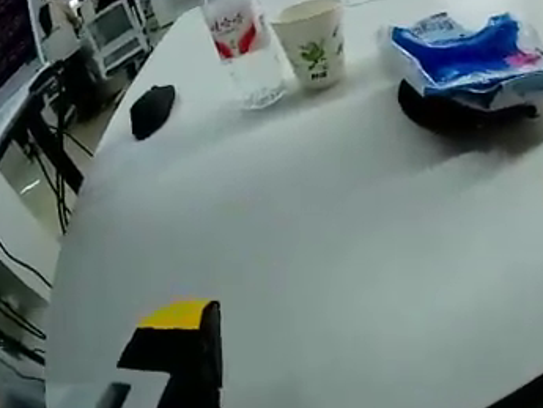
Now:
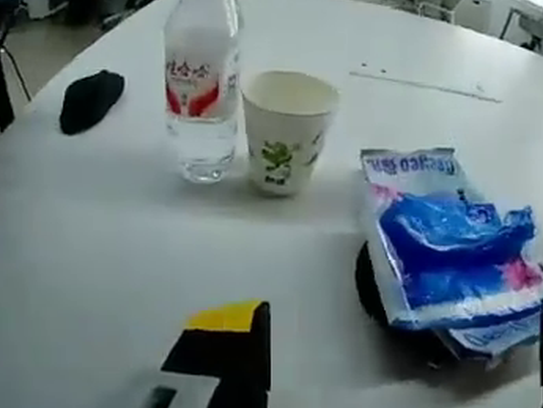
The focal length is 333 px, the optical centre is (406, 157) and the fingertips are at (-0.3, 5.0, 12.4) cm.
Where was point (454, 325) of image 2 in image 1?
[472, 87]
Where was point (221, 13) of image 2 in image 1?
out of view
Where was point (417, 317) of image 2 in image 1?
[441, 86]
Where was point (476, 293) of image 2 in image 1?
[486, 72]
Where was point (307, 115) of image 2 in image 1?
[322, 14]
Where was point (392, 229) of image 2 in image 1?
[403, 41]
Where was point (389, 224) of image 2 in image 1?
[398, 39]
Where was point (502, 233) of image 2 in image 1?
[491, 31]
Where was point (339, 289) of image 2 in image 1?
[391, 120]
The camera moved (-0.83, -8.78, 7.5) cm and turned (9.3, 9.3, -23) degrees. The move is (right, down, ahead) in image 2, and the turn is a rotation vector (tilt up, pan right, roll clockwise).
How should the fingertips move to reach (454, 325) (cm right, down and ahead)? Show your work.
In image 1: (472, 87)
Lens distortion: too large to triangulate
Estimated depth ~ 16.1 cm
Right of the camera ~ 2.5 cm
Down from the camera ~ 9.0 cm
From the fingertips = (right, down, depth) - fingertips = (2.5, 9.0, 16.1) - (-0.3, 5.0, 12.4) = (2.8, 4.0, 3.7) cm
Between the fingers? no
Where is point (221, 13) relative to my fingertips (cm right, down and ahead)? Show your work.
In image 1: out of view, so can't triangulate
Estimated depth ~ 17.0 cm
Right of the camera ~ -11.6 cm
Down from the camera ~ -9.0 cm
From the fingertips = (right, down, depth) - fingertips = (-11.6, -9.0, 17.0) - (-0.3, 5.0, 12.4) = (-11.3, -14.0, 4.6) cm
Between the fingers? no
